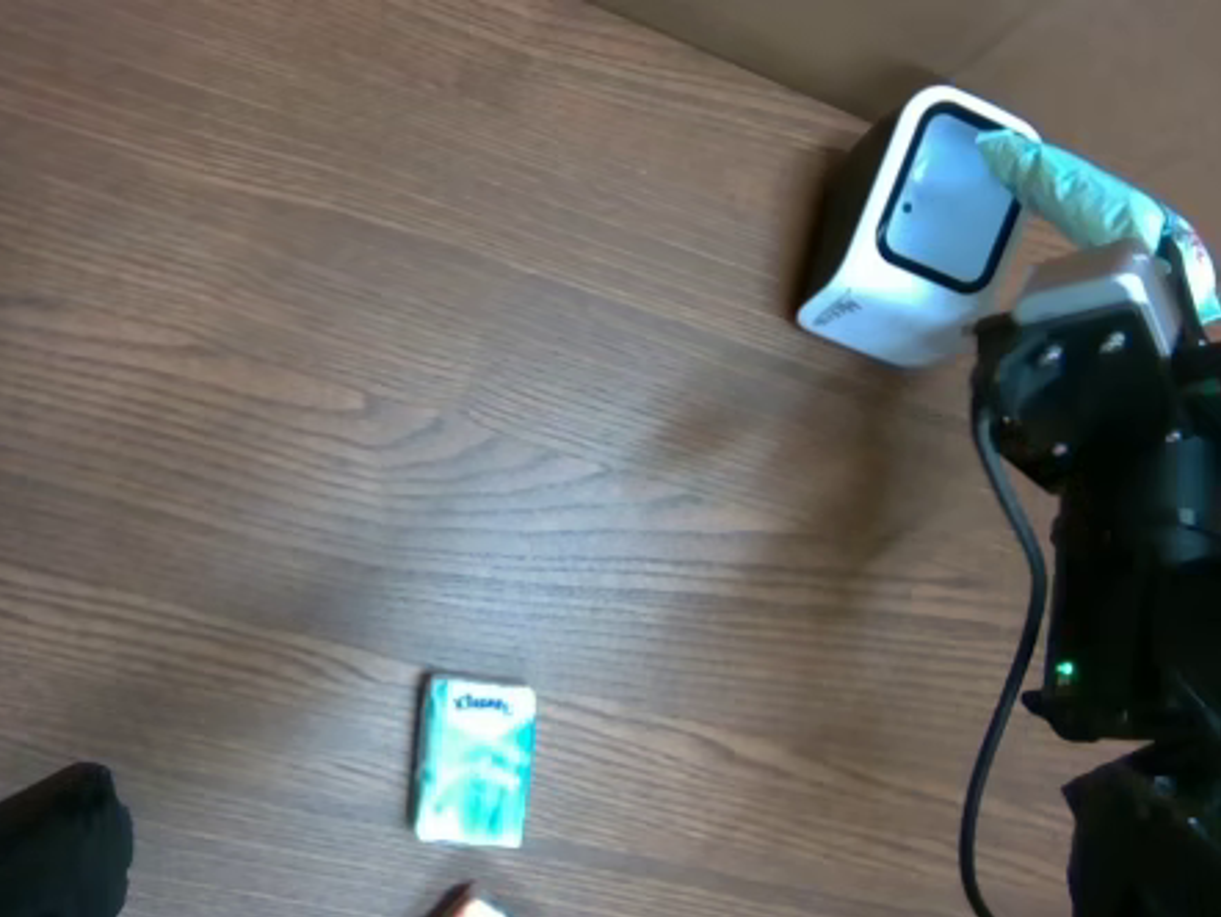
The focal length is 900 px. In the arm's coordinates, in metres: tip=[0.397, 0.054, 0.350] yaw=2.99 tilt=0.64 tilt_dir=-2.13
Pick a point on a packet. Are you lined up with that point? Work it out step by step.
Packet: at (1089, 203)
Where the gripper would land, going straight down: (352, 653)
Error right in the image ≈ 0.299 m
Error up in the image ≈ 0.203 m
Image right, in the arm's axes = (cos(yaw), sin(yaw)) = (cos(2.99), sin(2.99)) = (-0.989, 0.151)
Image up, in the arm's axes = (-sin(yaw), cos(yaw)) = (-0.151, -0.989)
Move = error right × image right + error up × image up = 0.299 × (-0.989, 0.151) + 0.203 × (-0.151, -0.989) = (-0.326, -0.156) m
Target = tip + move = (0.397, 0.054) + (-0.326, -0.156) = (0.071, -0.102) m
Distance to move = √((-0.326)² + (-0.156)²) = 0.361 m
Lined up (within 0.02 m)? 0.361 ≥ 0.02, so no
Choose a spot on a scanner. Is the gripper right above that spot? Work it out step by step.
Scanner: at (921, 227)
Where the gripper would land, going straight down: (352, 653)
Error right in the image ≈ 0.272 m
Error up in the image ≈ 0.221 m
Image right, in the arm's axes = (cos(yaw), sin(yaw)) = (cos(2.99), sin(2.99)) = (-0.989, 0.151)
Image up, in the arm's axes = (-sin(yaw), cos(yaw)) = (-0.151, -0.989)
Move = error right × image right + error up × image up = 0.272 × (-0.989, 0.151) + 0.221 × (-0.151, -0.989) = (-0.302, -0.177) m
Target = tip + move = (0.397, 0.054) + (-0.302, -0.177) = (0.095, -0.123) m
Distance to move = √((-0.302)² + (-0.177)²) = 0.350 m
Lined up (within 0.02 m)? 0.350 ≥ 0.02, so no
